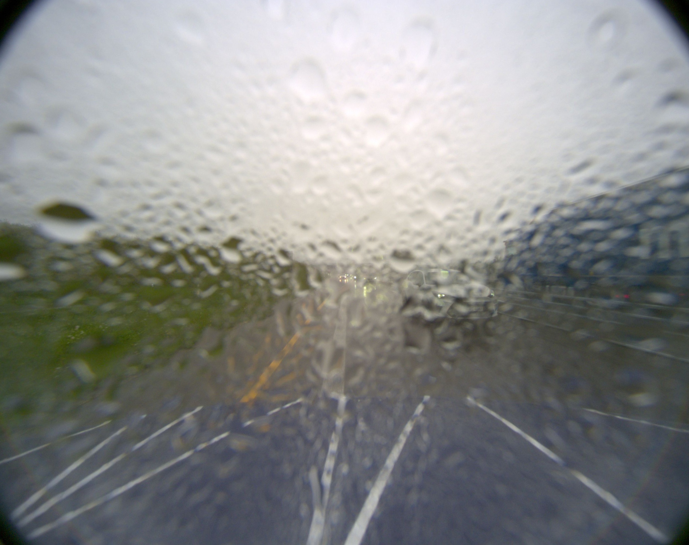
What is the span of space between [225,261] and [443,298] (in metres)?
37.9

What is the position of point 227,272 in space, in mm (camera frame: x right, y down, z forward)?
(-17329, -418, 35431)

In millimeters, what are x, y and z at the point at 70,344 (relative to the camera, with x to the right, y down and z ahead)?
(-7112, 1793, 6249)

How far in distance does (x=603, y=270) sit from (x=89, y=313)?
23.0m

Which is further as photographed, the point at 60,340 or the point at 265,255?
the point at 265,255

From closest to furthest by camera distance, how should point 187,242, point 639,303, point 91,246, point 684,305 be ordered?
point 684,305 < point 639,303 < point 91,246 < point 187,242

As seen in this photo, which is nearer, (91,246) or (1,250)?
(1,250)

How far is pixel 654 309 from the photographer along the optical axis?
23.1ft

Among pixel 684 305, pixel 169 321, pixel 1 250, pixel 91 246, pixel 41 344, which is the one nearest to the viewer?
pixel 684 305

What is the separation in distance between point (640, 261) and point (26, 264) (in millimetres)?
37346

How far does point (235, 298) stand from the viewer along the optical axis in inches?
750

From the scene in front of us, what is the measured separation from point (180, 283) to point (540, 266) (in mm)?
32408

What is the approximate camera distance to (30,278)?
19.2 m

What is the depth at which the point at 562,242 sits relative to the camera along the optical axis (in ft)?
32.2

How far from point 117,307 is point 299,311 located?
11983mm

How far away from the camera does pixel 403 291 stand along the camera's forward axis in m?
9.86

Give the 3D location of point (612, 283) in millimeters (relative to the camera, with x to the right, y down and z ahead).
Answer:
(8703, 255, 7883)

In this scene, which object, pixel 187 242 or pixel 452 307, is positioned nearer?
pixel 452 307

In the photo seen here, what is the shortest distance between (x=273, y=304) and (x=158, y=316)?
5391 mm

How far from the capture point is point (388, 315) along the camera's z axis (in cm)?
905

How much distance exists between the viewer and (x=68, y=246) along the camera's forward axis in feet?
78.6

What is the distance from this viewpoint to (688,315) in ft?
21.3

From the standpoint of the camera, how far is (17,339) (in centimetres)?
724
